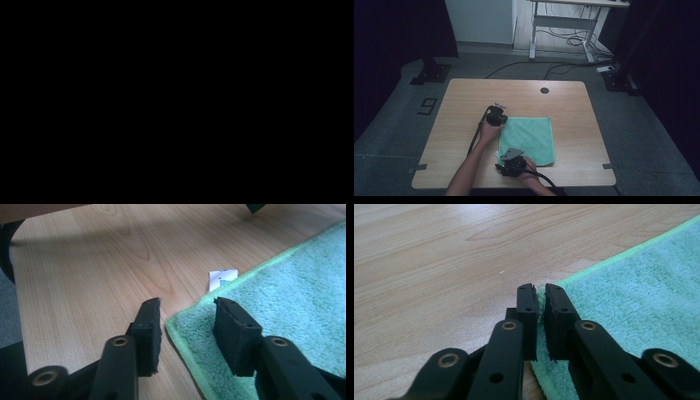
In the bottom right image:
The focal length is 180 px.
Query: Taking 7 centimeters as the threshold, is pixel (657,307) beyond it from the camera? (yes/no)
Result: Yes
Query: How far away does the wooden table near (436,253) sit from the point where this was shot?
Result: ~12.6 centimeters
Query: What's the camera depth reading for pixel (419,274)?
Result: ~11.8 centimeters
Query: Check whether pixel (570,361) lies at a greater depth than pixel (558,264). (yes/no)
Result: No
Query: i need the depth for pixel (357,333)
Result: ~10.1 centimeters
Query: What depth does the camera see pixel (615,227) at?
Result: ~14.8 centimeters
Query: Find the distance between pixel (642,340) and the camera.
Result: ~9.6 centimeters
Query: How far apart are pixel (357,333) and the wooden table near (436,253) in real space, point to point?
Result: ~6.7 centimeters
